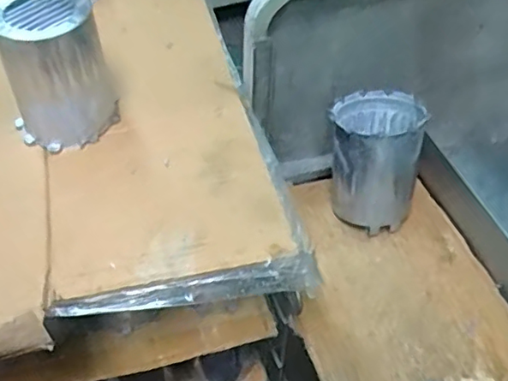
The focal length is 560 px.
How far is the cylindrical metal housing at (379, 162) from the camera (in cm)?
61.2
